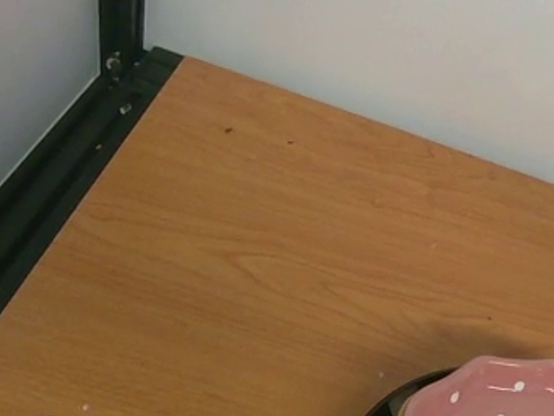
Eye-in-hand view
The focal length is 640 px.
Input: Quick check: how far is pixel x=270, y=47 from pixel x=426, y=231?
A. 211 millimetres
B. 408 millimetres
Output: A. 211 millimetres
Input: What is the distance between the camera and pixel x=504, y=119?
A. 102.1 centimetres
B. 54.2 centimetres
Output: B. 54.2 centimetres
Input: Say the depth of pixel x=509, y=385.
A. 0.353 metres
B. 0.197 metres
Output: A. 0.353 metres
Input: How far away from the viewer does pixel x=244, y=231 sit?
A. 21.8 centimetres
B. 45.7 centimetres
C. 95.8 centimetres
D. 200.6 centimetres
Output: B. 45.7 centimetres
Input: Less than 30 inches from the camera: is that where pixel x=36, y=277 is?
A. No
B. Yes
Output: B. Yes
